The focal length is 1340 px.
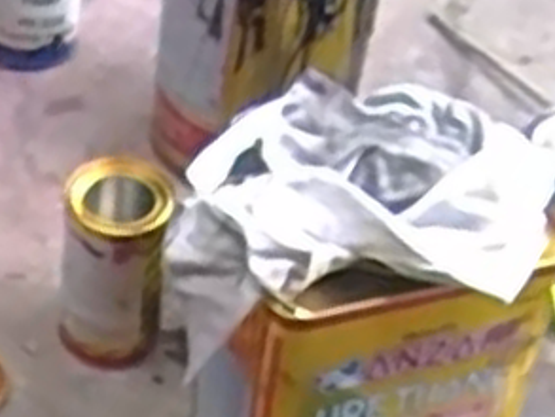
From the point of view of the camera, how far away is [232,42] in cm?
95.0

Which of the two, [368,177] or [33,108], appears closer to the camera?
[368,177]

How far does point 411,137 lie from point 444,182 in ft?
0.122

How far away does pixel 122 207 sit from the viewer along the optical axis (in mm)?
874

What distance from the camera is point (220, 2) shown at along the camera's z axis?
931 mm

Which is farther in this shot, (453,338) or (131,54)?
(131,54)

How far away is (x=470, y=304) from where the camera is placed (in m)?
0.660

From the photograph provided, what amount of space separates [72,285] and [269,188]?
0.849 ft

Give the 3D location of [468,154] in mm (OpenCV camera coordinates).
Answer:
(93, -26, 665)

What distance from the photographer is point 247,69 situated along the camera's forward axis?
3.142ft

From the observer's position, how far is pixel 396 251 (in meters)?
0.622

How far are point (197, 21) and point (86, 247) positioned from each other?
0.661 feet

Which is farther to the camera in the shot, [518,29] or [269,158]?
[518,29]

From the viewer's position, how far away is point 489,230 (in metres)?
0.632

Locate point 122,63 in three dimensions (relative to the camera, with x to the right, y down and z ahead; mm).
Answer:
(-136, -127, 1169)

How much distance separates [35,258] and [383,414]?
0.375m

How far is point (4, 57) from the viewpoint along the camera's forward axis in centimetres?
112.8

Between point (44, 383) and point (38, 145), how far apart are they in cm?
23.5

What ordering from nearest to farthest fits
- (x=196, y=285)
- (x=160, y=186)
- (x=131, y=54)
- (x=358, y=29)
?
(x=196, y=285) < (x=160, y=186) < (x=358, y=29) < (x=131, y=54)

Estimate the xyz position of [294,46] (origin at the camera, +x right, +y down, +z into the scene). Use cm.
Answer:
(1.2, -11.3, 93.9)

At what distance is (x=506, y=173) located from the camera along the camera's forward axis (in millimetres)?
661

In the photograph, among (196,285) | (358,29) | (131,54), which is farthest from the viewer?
(131,54)

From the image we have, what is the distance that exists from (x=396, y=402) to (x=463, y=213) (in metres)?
0.113
